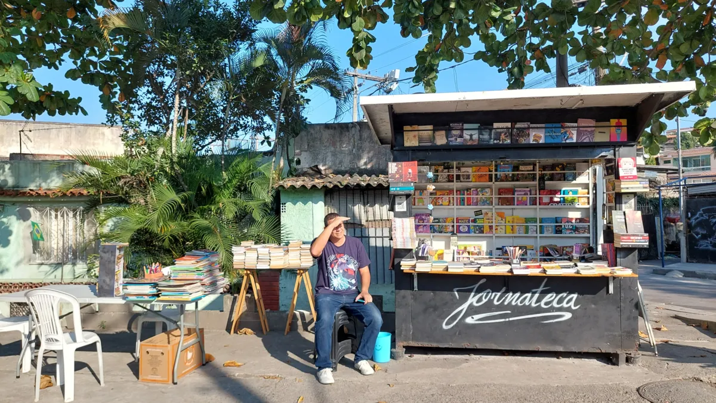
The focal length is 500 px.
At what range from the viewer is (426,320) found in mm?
5867

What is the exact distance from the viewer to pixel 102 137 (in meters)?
19.5

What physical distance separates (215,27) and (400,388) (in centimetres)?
794

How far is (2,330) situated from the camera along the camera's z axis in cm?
531

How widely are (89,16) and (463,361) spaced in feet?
24.0

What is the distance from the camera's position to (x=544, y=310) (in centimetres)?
566

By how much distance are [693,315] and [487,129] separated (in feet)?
16.1

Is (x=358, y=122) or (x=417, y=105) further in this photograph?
(x=358, y=122)

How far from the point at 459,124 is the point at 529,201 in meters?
1.94

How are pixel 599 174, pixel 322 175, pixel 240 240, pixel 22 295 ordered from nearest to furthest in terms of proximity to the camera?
1. pixel 22 295
2. pixel 599 174
3. pixel 240 240
4. pixel 322 175

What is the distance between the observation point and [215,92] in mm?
9789

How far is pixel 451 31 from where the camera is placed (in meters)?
6.97

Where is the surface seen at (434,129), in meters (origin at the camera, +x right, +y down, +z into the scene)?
(0.94, -0.89, 6.19)

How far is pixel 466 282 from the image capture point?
5.80 meters

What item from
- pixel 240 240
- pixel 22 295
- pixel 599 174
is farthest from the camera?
pixel 240 240

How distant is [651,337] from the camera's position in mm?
5812

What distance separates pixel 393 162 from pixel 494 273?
177 cm

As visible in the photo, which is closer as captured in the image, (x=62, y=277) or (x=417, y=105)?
(x=417, y=105)

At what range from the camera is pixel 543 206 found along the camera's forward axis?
7.33 m

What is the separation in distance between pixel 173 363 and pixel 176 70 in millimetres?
6037

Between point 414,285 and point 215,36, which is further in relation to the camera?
point 215,36

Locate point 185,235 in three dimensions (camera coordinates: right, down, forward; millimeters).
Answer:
(-2680, 528, 7820)

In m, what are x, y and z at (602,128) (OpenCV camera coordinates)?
(2.88, -0.86, 5.94)
